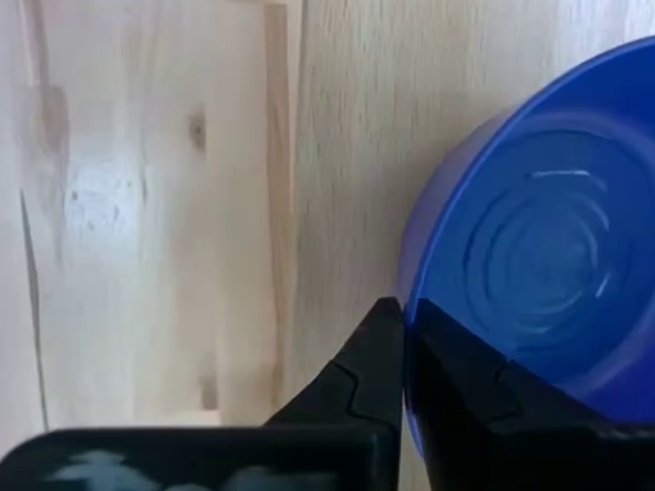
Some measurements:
Find the depth of the deep blue mini bowl seen at <614, 228>. A rough figure will do.
roughly 15 centimetres

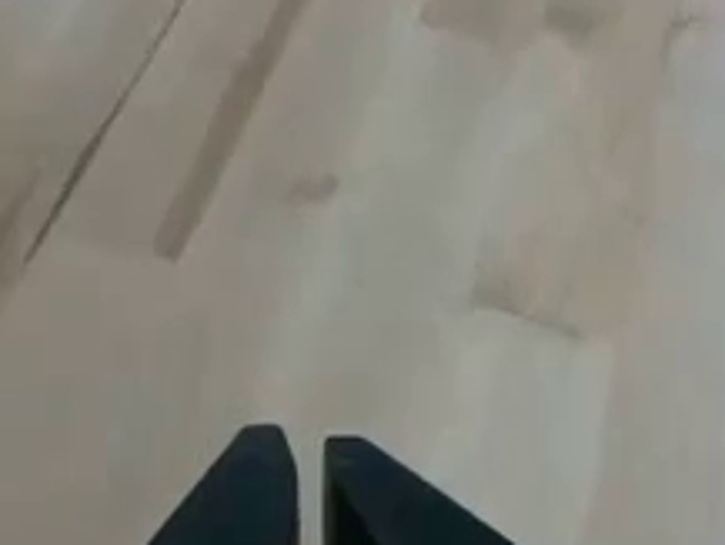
Find the depth of the spot at <85, 198>. A rough figure will do.
roughly 34 centimetres

